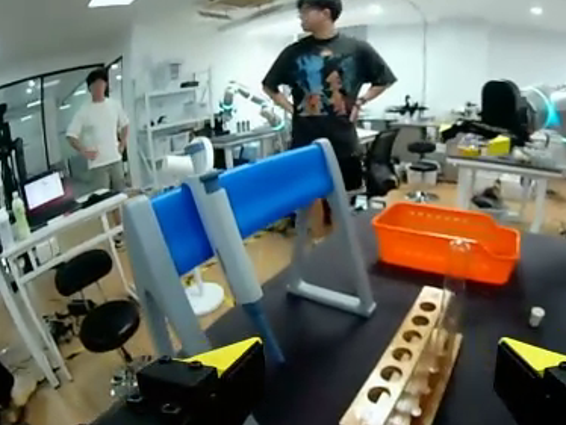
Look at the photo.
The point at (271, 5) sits 404.5 cm from the camera.
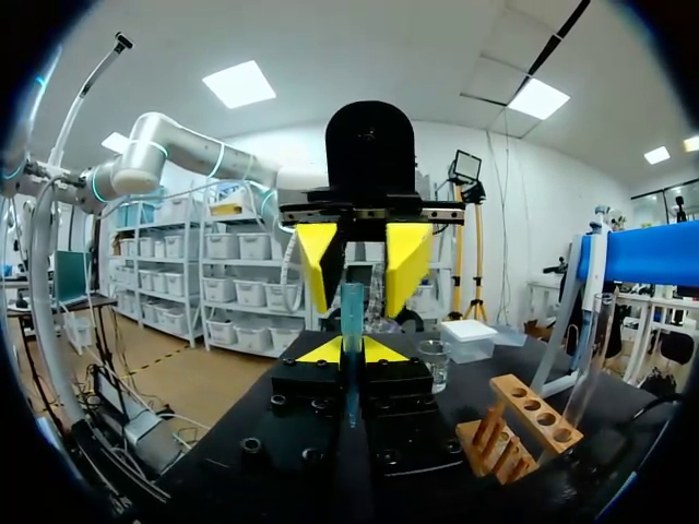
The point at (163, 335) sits 195.9 cm from the camera.
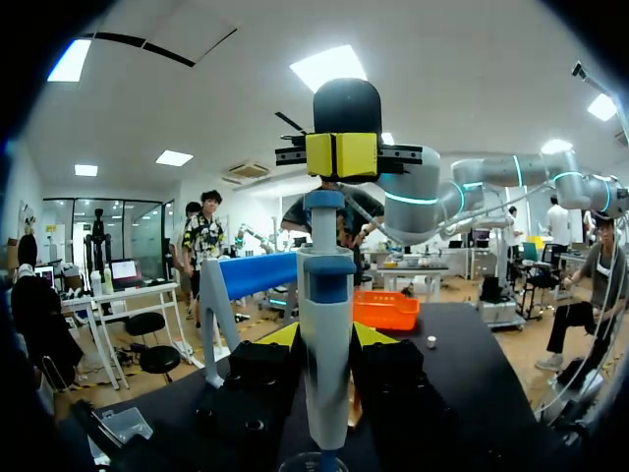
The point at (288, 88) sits 169.5 cm from the camera.
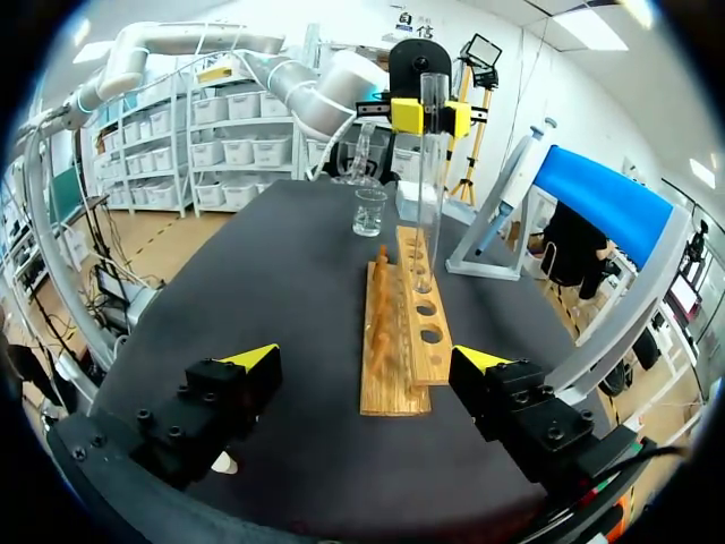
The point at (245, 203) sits 194.5 cm from the camera.
